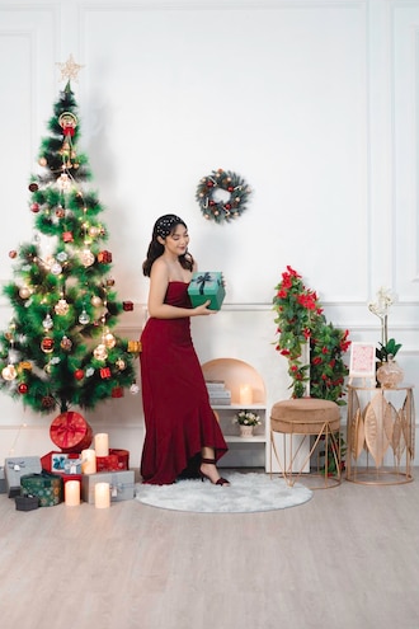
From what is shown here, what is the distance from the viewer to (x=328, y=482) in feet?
19.6

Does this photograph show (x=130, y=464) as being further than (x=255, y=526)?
Yes

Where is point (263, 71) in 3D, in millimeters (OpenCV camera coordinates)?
(354, -1593, 6452)

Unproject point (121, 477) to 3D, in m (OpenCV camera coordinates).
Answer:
(-0.49, 0.90, 5.50)

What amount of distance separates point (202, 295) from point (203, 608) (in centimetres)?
235

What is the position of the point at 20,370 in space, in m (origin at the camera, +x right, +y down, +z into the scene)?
(-1.12, 0.33, 5.87)

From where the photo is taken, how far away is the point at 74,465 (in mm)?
5629

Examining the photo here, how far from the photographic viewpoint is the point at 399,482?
5927mm

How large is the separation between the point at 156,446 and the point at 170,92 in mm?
2322

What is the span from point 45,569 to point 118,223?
9.34ft

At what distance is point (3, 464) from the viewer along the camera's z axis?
21.2ft

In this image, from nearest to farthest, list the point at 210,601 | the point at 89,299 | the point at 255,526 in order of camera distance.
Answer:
the point at 210,601 < the point at 255,526 < the point at 89,299

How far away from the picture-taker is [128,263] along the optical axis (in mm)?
6512

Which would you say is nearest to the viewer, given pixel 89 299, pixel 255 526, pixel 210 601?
pixel 210 601

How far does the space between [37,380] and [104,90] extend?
1.98m

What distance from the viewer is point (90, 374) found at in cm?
584

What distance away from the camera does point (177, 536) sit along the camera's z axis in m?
4.72

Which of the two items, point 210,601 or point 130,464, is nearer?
point 210,601

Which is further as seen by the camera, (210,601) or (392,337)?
(392,337)

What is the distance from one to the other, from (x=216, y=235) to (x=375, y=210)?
3.46ft

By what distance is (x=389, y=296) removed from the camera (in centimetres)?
596

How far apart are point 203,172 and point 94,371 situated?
1.52 meters

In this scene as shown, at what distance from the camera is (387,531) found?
4805 mm
